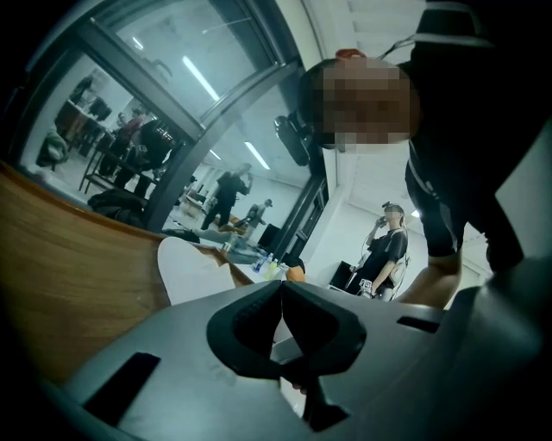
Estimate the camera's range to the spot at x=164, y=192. Depth: 48.5 cm.
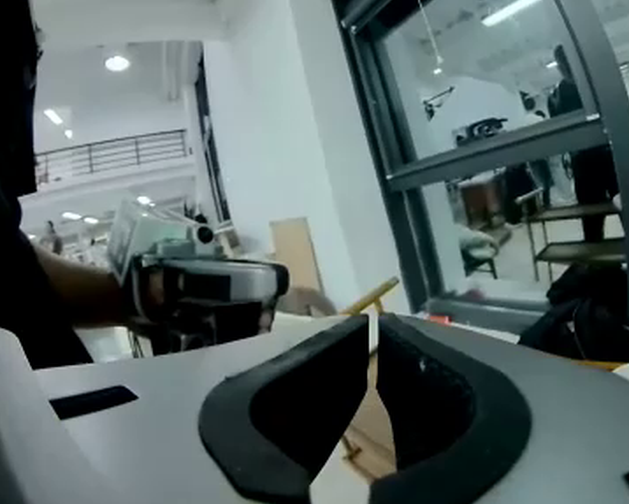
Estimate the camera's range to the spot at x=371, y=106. Depth: 102.9 cm.
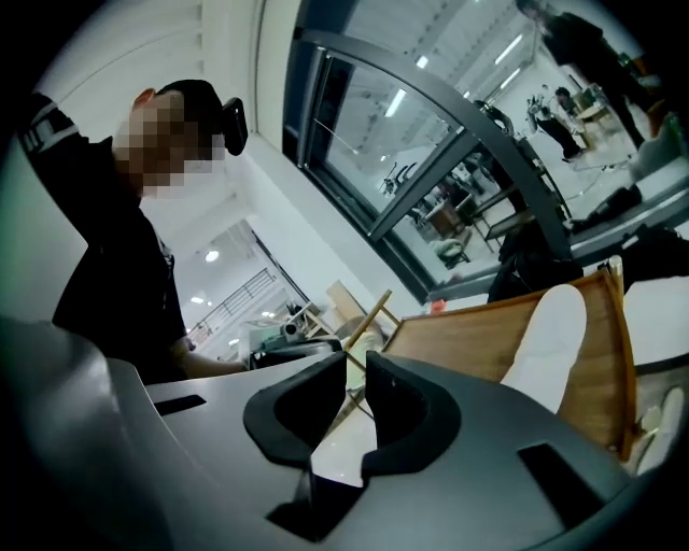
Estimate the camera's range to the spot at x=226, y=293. Depth: 500.5 cm.
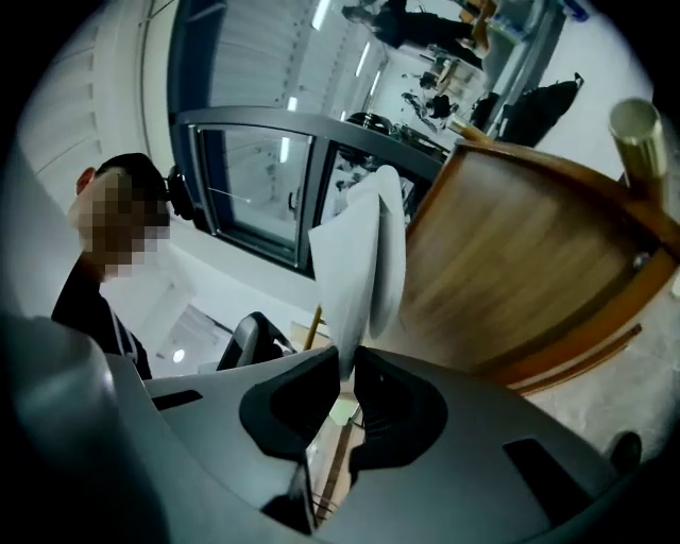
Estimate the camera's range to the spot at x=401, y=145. Depth: 46.7 cm.
